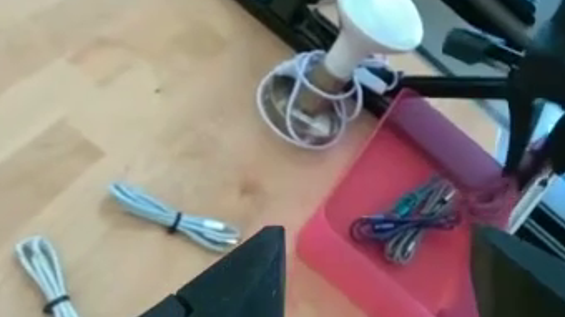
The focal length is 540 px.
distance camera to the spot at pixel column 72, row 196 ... 44.5 centimetres.
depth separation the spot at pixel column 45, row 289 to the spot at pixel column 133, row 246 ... 6.0 centimetres.
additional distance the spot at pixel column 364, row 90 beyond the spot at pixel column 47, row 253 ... 24.2 centimetres.
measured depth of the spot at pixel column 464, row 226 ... 64.4 centimetres.
